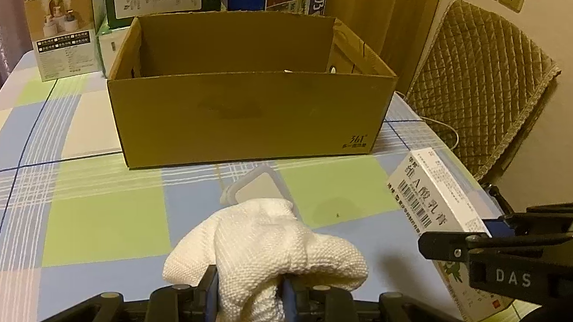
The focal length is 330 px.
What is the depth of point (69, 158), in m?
0.393
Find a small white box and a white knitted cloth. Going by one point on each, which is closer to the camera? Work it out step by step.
Small white box: at (66, 9), depth: about 42.8 cm
White knitted cloth: at (255, 241), depth: about 13.8 cm
Compare the depths: 13.8 < 42.8
Closer: white knitted cloth
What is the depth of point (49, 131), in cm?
42.5
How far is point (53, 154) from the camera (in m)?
0.394
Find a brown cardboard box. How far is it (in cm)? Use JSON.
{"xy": [199, 85], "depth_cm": 31.6}
